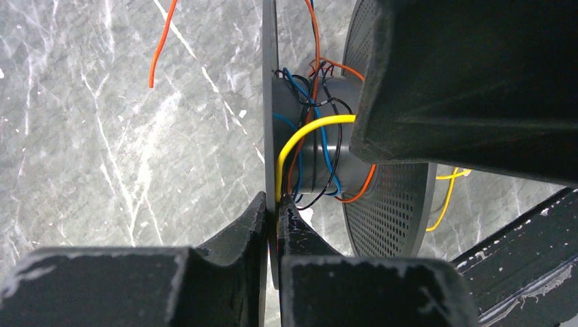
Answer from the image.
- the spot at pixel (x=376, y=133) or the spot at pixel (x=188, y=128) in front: the spot at pixel (x=376, y=133)
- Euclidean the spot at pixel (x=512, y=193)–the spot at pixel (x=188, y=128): 350 mm
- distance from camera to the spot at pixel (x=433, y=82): 61 mm
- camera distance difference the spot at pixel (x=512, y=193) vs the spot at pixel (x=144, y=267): 276 mm
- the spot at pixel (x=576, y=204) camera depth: 310 mm
